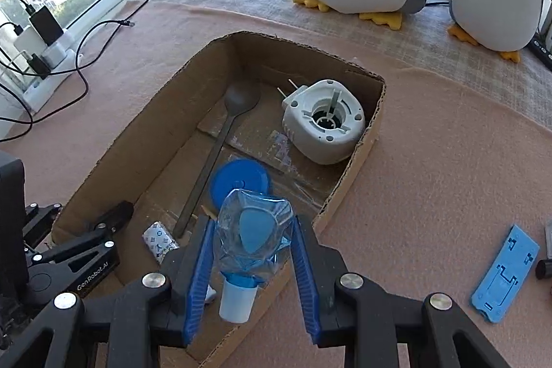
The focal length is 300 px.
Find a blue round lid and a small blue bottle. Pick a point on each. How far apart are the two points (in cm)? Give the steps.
Blue round lid: at (238, 174), depth ~ 24.5 cm
Small blue bottle: at (251, 244), depth ~ 10.9 cm
Offset across the image ~ 1.8 cm
Depth offset = 24.5 - 10.9 = 13.6 cm
Total distance = sqrt(offset across the image**2 + depth offset**2) = sqrt(1.8**2 + 13.6**2) = 13.7 cm
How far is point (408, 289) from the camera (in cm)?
18.1
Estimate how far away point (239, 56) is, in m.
0.298
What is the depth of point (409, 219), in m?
0.207
